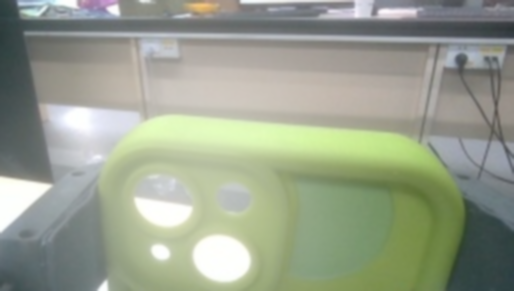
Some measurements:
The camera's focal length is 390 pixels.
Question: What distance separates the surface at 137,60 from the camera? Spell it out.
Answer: One hundred sixty-seven centimetres.

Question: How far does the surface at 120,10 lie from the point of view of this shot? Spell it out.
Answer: One hundred sixty-nine centimetres.

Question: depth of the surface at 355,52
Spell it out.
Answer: One hundred forty-six centimetres.

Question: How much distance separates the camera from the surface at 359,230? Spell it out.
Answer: Eight centimetres.

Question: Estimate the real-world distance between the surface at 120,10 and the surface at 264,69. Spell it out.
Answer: Seventy-one centimetres.

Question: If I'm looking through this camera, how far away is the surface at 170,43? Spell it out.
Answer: One hundred sixty-one centimetres.

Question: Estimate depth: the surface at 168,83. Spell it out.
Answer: One hundred seventy-one centimetres.

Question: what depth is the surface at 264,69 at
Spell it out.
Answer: One hundred fifty-nine centimetres.

